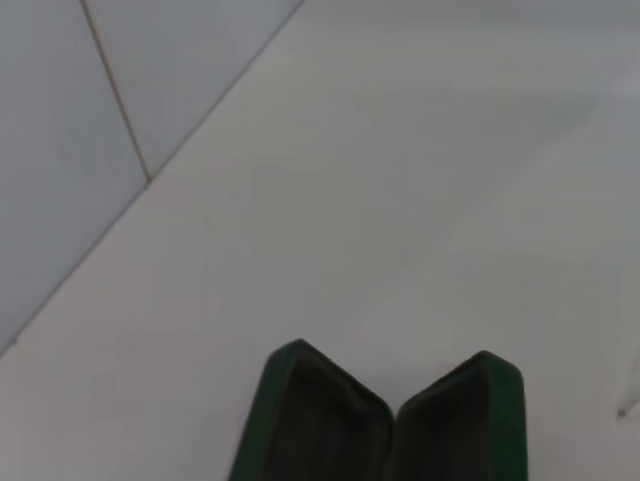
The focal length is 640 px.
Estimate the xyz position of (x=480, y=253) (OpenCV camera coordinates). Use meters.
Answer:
(0.089, 0.007, 0.356)

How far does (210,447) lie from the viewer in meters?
0.286

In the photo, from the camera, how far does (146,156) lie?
0.426 meters

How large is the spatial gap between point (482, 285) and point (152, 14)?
0.871 feet

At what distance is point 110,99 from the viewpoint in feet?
1.266

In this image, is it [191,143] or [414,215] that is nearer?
[414,215]

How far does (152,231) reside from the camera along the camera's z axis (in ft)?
1.310

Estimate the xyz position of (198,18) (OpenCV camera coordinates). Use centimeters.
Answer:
(-8.7, -15.8, 46.0)

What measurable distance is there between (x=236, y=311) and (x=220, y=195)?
0.104 meters

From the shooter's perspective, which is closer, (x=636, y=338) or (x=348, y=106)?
(x=636, y=338)

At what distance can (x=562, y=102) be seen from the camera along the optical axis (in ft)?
1.492

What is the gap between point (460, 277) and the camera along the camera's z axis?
13.56 inches

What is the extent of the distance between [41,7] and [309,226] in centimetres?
18.4

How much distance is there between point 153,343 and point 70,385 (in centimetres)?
4.4

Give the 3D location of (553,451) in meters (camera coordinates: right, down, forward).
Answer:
(0.097, 0.087, 0.268)

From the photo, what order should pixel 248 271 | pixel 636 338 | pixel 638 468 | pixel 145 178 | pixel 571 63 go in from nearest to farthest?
pixel 638 468, pixel 636 338, pixel 248 271, pixel 145 178, pixel 571 63

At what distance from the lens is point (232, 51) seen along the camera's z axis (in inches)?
20.16

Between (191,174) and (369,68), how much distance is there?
177 millimetres

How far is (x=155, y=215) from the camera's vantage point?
41.1 cm

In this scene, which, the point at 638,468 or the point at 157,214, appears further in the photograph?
the point at 157,214

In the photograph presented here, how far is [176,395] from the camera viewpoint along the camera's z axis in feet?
1.011

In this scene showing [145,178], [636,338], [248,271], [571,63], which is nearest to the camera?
[636,338]

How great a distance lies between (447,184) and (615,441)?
184mm
